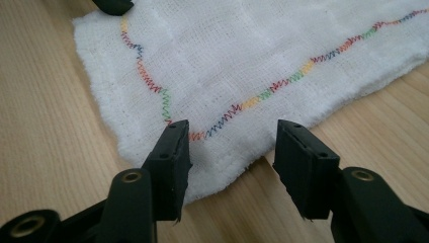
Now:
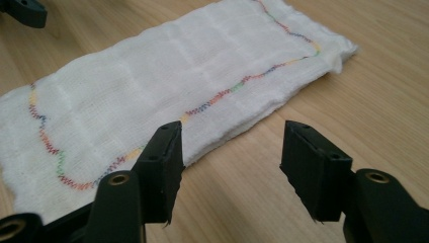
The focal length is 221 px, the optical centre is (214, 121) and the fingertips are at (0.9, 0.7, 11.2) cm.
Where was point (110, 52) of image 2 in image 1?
out of view
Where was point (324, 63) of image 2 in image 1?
out of view
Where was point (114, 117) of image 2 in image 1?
[225, 55]
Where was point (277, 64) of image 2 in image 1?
[417, 10]
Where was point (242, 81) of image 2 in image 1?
[373, 27]
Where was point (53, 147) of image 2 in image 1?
[154, 83]
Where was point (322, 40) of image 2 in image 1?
out of view
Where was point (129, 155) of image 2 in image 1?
[245, 103]
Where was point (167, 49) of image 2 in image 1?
out of view
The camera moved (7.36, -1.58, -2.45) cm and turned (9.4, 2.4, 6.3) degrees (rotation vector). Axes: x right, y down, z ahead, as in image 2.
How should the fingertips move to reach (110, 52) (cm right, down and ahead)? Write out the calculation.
Match in image 1: out of view, so can't triangulate
Depth by eye ≈ 19.4 cm
Right of the camera = (x − centre x) × depth / focal length = (110 − 214) × 19.4 / 221 = -9.1 cm
Down from the camera = (y − centre y) × depth / focal length = (52 − 121) × 19.4 / 221 = -6.1 cm
From the fingertips = (right, down, depth) − fingertips = (-9.1, -6.1, 19.4) − (0.9, 0.7, 11.2) = (-10.0, -6.8, 8.2) cm
Between the fingers? no
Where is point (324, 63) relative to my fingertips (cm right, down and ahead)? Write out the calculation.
Match in image 1: out of view, so can't triangulate
Depth by eye ≈ 19.7 cm
Right of the camera = (x − centre x) × depth / focal length = (324 − 214) × 19.7 / 221 = 9.8 cm
Down from the camera = (y − centre y) × depth / focal length = (63 − 121) × 19.7 / 221 = -5.2 cm
From the fingertips = (right, down, depth) − fingertips = (9.8, -5.2, 19.7) − (0.9, 0.7, 11.2) = (8.9, -5.9, 8.5) cm
Between the fingers? no
